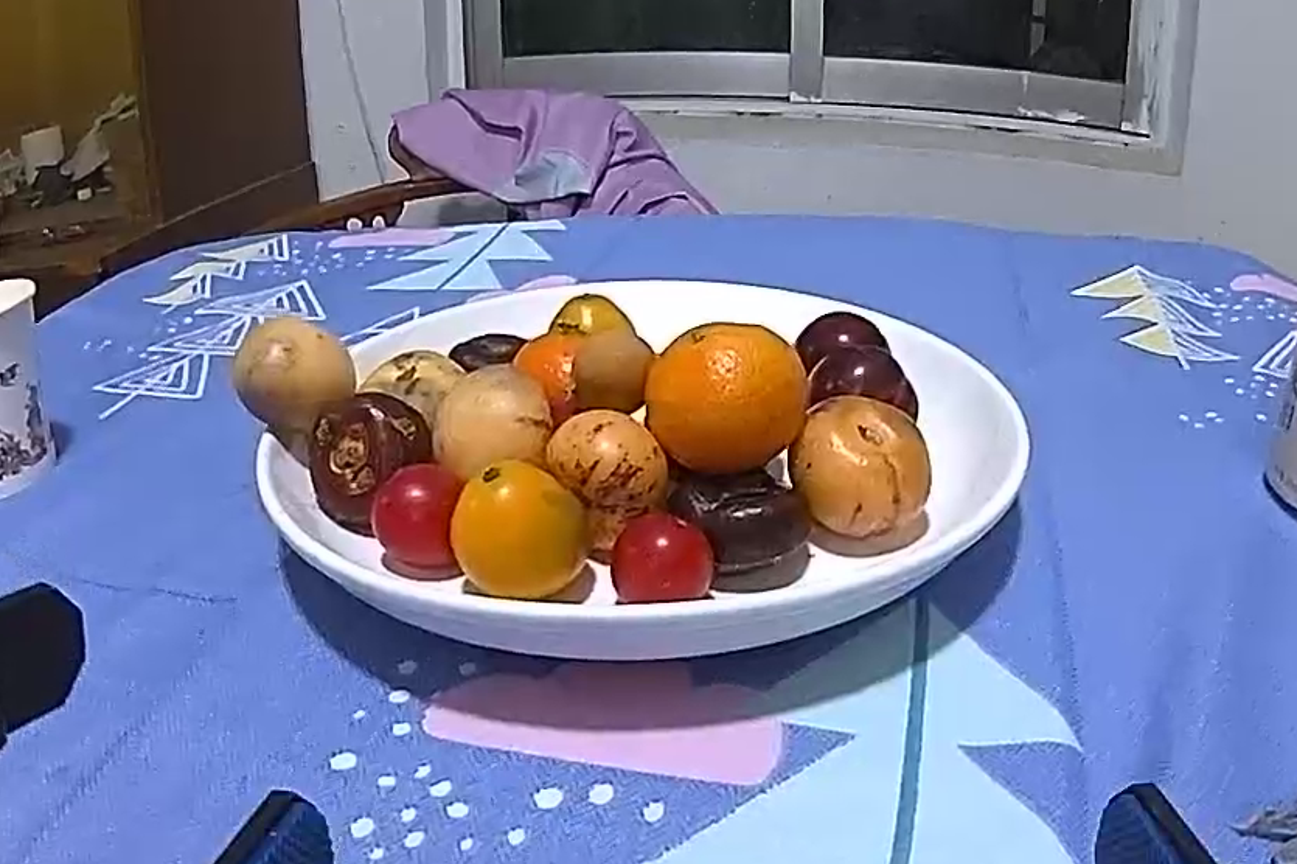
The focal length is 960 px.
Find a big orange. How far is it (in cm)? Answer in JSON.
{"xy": [724, 398], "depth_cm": 26.6}
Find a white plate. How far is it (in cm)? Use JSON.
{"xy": [965, 412], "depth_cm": 33.8}
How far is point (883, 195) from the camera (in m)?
1.380
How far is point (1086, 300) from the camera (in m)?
0.520
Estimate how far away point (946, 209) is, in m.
1.375
